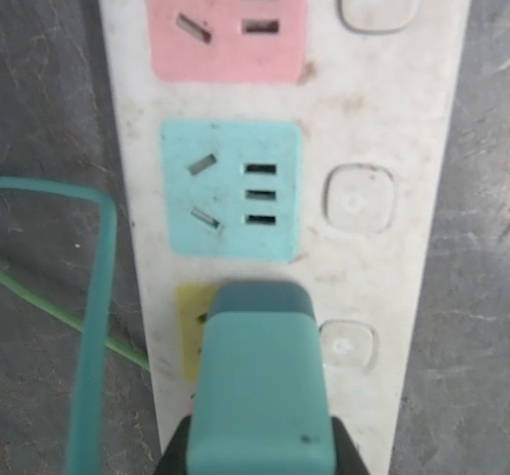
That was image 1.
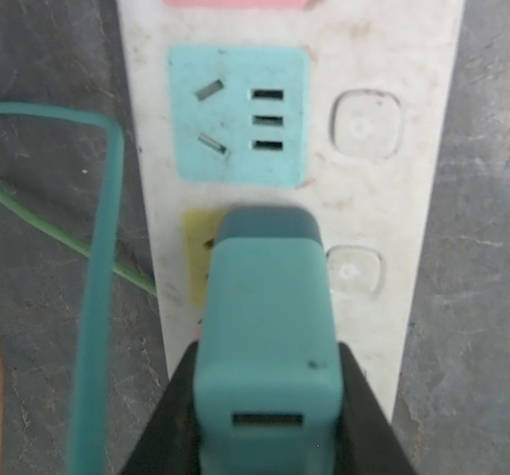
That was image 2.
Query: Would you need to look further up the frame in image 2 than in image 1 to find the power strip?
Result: yes
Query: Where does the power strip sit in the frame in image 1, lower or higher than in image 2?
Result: lower
